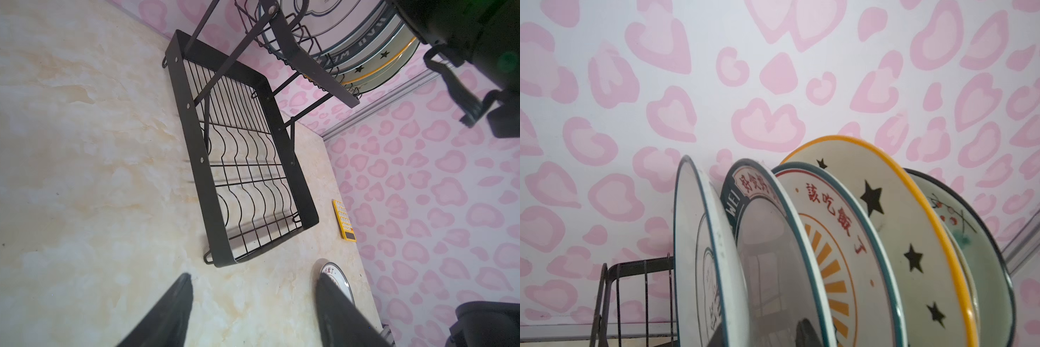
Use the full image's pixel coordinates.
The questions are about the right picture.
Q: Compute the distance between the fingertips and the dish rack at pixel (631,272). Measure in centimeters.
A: 19.8 centimetres
